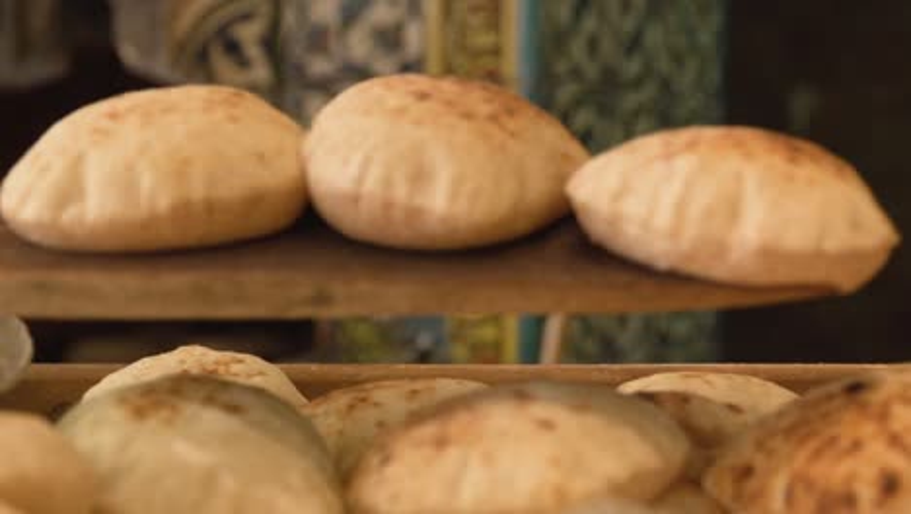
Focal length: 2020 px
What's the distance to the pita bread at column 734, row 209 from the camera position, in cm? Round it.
94 centimeters
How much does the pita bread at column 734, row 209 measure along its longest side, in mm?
155 millimeters
